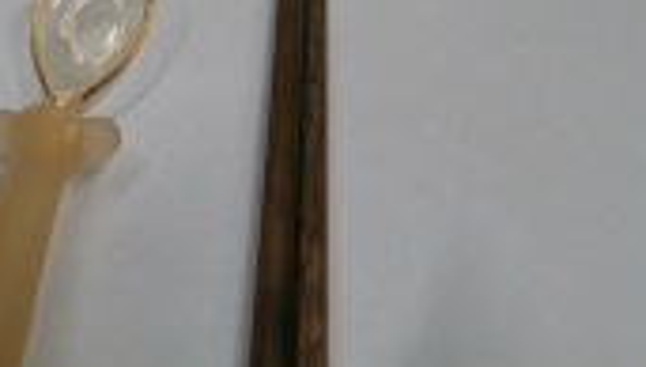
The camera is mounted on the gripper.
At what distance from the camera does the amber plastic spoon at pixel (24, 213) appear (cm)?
14.0
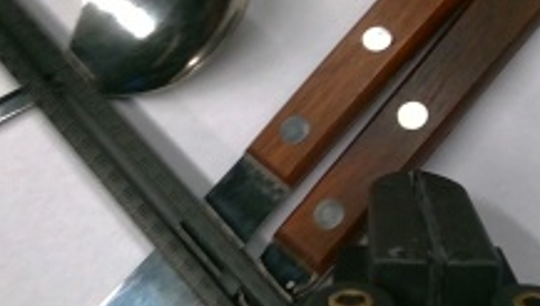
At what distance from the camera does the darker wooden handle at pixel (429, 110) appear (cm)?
10.8
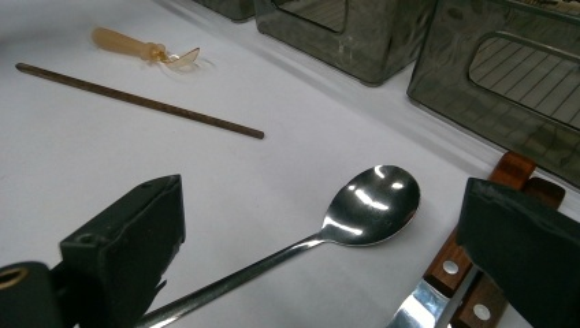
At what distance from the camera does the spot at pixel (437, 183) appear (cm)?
16.7
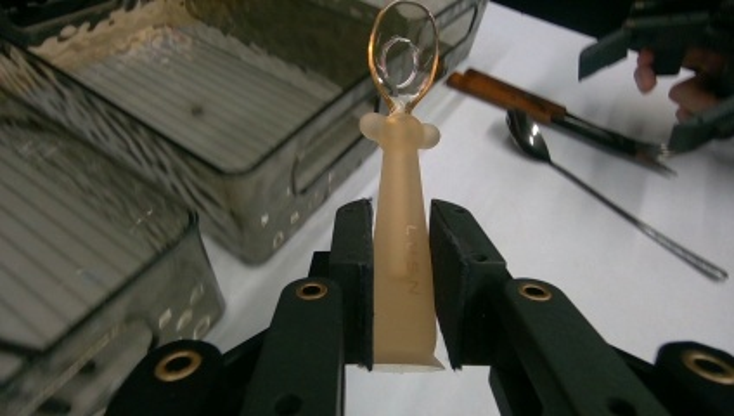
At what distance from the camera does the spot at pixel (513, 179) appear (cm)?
28.2
